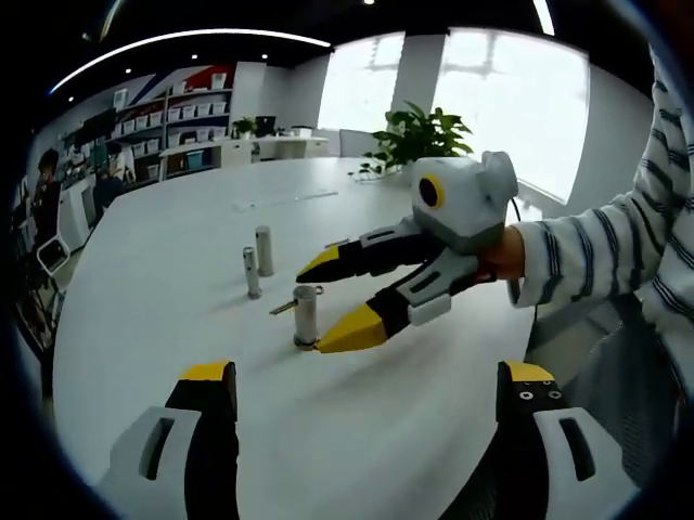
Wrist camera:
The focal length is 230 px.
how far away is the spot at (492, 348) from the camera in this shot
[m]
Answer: approximately 0.236m
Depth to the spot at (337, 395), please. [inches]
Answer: approximately 6.8in
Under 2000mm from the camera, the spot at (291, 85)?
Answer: no
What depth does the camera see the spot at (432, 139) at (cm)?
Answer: approximately 77.1cm
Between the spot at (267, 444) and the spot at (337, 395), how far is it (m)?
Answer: approximately 0.076m
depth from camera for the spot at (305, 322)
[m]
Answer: approximately 0.192m
